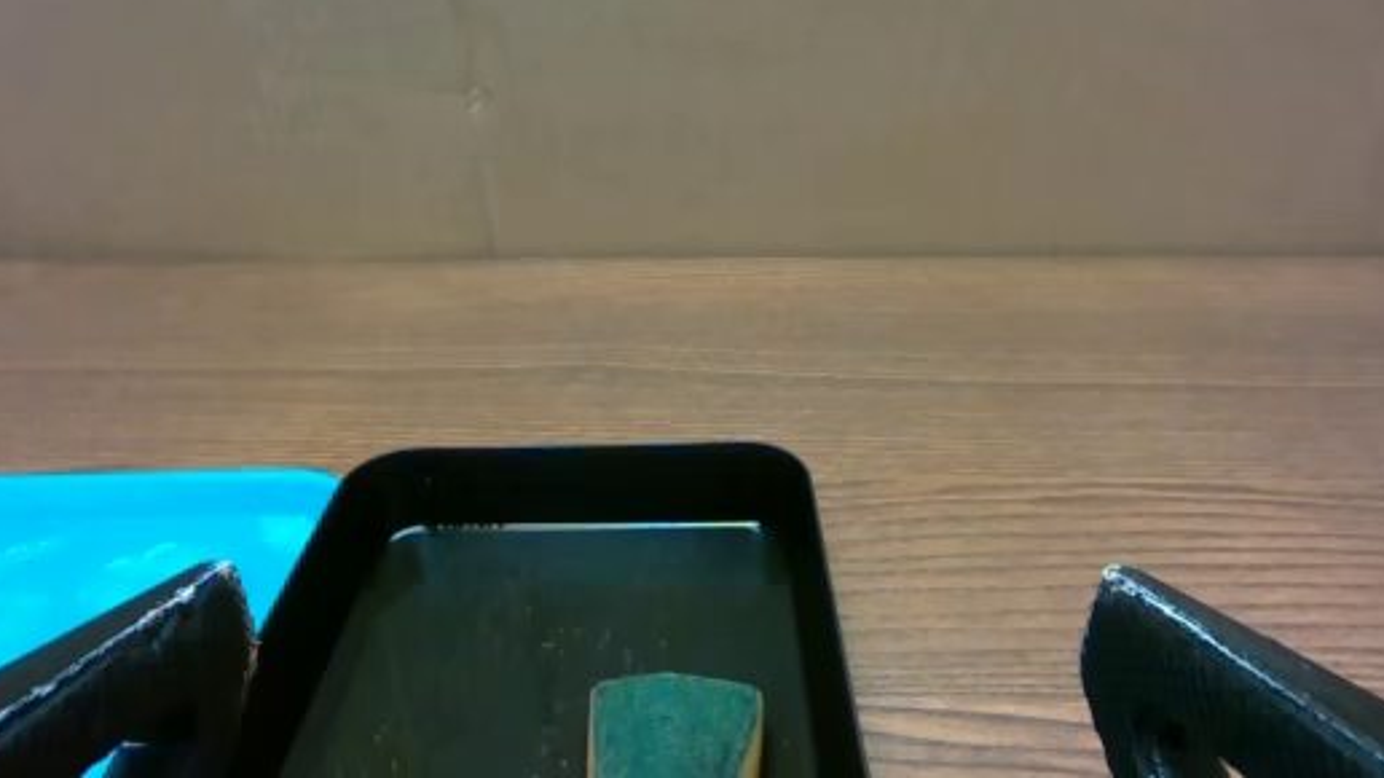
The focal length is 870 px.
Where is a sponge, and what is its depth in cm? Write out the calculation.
Position in the image: (674, 728)
Opposite edges: (591, 725), (760, 725)
Apparent size = 760 - 591 = 169 px
Physical size: about 5.1 cm
Distance = focal length * physical size / apparent size = 870 * 5.1 / 169 = 26.3 cm
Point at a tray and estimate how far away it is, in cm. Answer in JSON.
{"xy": [519, 575], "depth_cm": 35.3}
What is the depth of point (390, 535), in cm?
37.1
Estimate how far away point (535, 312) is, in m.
0.573
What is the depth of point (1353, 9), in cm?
52.8
